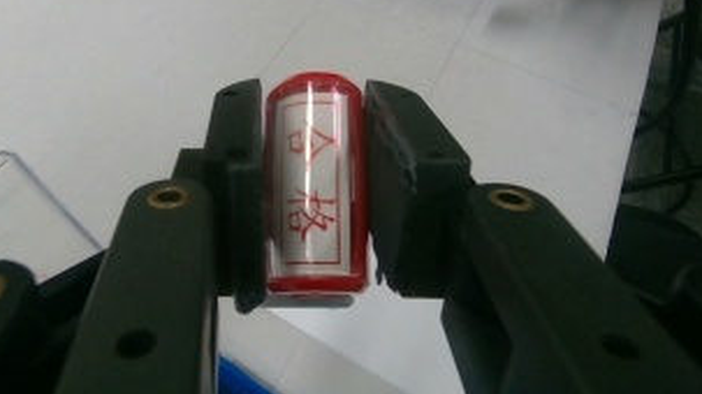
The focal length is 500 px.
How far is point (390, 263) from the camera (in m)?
0.093
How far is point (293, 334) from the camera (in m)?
0.218
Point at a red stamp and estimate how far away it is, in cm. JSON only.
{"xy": [316, 184], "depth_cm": 10.3}
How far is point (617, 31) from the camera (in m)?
0.323
